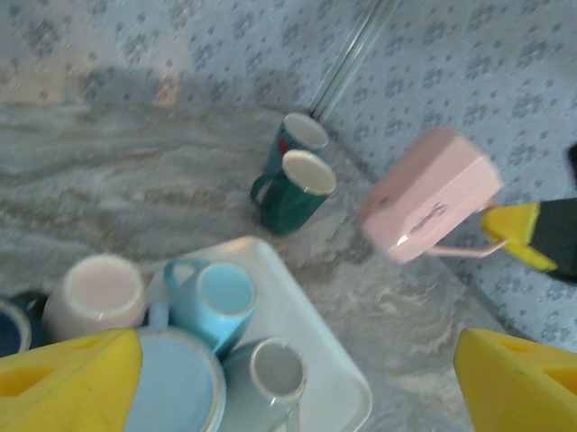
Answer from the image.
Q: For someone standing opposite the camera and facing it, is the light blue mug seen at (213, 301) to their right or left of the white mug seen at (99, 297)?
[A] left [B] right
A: [A]
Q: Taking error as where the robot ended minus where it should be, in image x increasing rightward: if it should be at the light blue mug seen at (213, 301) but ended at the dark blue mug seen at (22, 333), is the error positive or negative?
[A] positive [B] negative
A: [B]
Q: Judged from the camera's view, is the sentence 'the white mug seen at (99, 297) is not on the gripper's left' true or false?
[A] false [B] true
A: [A]
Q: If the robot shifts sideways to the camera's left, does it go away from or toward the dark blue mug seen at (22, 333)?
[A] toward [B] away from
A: [A]
